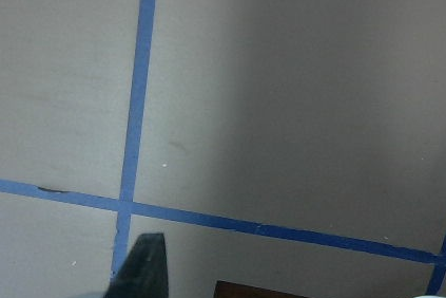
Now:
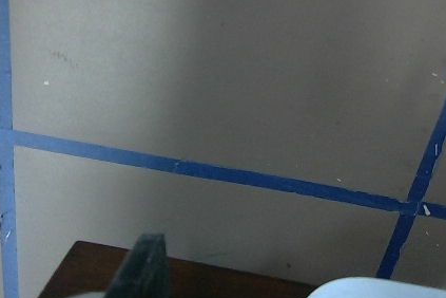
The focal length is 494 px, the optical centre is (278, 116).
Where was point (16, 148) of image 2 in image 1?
[133, 216]
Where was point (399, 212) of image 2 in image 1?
[434, 264]
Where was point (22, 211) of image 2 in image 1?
hidden
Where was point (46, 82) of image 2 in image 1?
[164, 165]
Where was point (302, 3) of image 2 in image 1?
[358, 104]
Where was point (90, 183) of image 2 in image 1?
[188, 244]
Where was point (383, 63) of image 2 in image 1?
[419, 147]
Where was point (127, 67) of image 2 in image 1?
[226, 152]
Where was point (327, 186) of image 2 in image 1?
[376, 243]
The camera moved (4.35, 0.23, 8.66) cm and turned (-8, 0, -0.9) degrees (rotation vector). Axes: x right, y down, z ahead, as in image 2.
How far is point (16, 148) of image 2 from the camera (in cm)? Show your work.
Same point in image 1: (133, 216)
Lens distortion: small
Without the rotation = (133, 216) rotated by (8, 0, 0.9) degrees = (135, 143)
Shift in x = 135 - 16 = 119 px
Pixels from centre = 135 - 278 = -143 px
Depth = (focal length * move right - pixels from centre * move ahead) / shift = (494 * 4.35 - (-143) * 8.66) / 119 = (2148.9 - (-1238.38)) / 119 = 3387.28 / 119 = 28.5 cm
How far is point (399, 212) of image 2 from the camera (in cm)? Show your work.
Same point in image 1: (434, 264)
Lens distortion: small
Without the rotation = (434, 264) rotated by (8, 0, 0.9) degrees = (427, 194)
Shift in x = 427 - 399 = 28 px
Pixels from centre = 427 - 278 = 149 px
Depth = (focal length * move right - pixels from centre * move ahead) / shift = (494 * 4.35 - 149 * 8.66) / 28 = (2148.9 - 1290.34) / 28 = 858.56 / 28 = 30.7 cm
